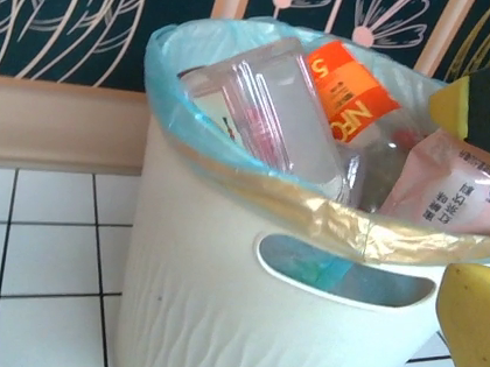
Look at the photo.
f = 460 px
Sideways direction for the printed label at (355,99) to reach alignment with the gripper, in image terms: left.
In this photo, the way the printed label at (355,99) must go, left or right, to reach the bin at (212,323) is left.
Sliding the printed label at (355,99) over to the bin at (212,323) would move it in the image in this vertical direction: down.
